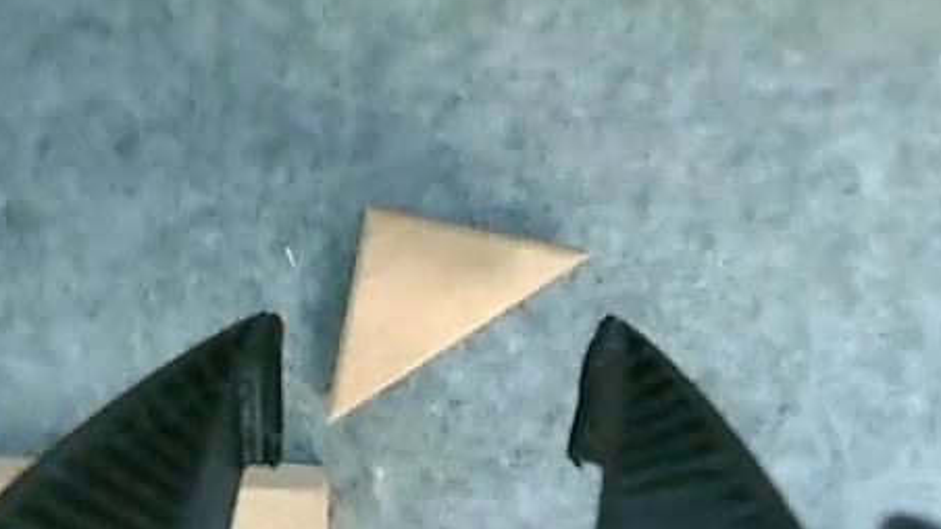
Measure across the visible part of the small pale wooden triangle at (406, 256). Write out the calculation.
Actual size ≈ 2.4 cm
Endpoints: (376, 208), (460, 340)
Size in pixels = √((460 - 376)² + (340 - 208)²) = 156 px
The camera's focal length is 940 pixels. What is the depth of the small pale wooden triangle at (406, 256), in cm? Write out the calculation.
Distance = focal length · actual size / size in pixels = 940 · 2.4 / 156 = 14.5 cm
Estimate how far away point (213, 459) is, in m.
0.101
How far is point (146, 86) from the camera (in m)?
0.151
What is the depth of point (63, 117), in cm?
15.2
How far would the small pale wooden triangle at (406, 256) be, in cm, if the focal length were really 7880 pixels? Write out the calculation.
Distance = focal length · actual size / size in pixels = 7880 · 2.4 / 156 = 121.2 cm
